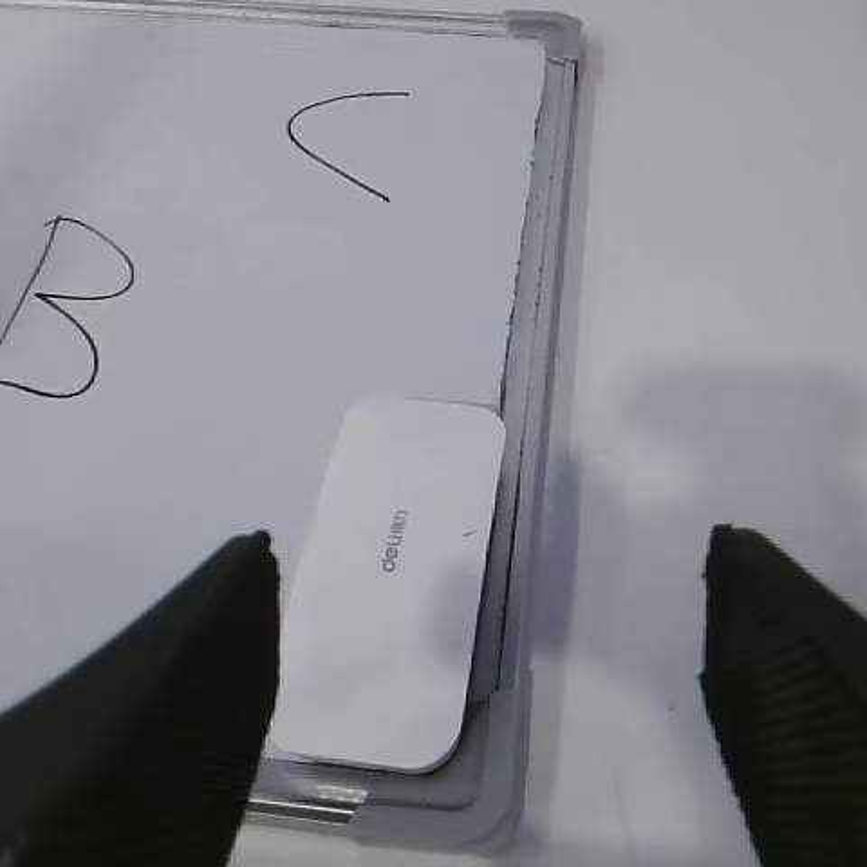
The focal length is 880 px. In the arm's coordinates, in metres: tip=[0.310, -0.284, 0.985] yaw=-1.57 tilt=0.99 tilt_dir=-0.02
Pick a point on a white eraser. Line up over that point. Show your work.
White eraser: pixel (380, 615)
Spot straight below the gripper: (461, 795)
Offset right in the picture ≈ -0.026 m
Offset up in the picture ≈ 0.049 m
Picture right, in the arm's axes = (cos(yaw), sin(yaw)) = (cos(-1.57), sin(-1.57)) = (0.001, -1.000)
Picture up, in the arm's axes = (-sin(yaw), cos(yaw)) = (1.000, 0.001)
Move = offset right × picture right + offset up × picture up = -0.026 × (0.001, -1.000) + 0.049 × (1.000, 0.001) = (0.049, 0.026) m
Target = tip + move = (0.310, -0.284) + (0.049, 0.026) = (0.359, -0.258) m
Length of the move = √(0.049² + 0.026²) = 0.055 m
Lined up to begin with (within 0.02 m)? 0.055 ≥ 0.02, so no
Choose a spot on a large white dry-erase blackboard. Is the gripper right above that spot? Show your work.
Large white dry-erase blackboard: pixel (199, 233)
Spot straight below the gripper: (461, 795)
Offset right in the picture ≈ -0.128 m
Offset up in the picture ≈ 0.259 m
Picture right, in the arm's axes = (cos(yaw), sin(yaw)) = (cos(-1.57), sin(-1.57)) = (0.001, -1.000)
Picture up, in the arm's axes = (-sin(yaw), cos(yaw)) = (1.000, 0.001)
Move = offset right × picture right + offset up × picture up = -0.128 × (0.001, -1.000) + 0.259 × (1.000, 0.001) = (0.259, 0.128) m
Target = tip + move = (0.310, -0.284) + (0.259, 0.128) = (0.569, -0.156) m
Length of the move = √(0.259² + 0.128²) = 0.289 m
Lined up (within 0.02 m)? 0.289 ≥ 0.02, so no
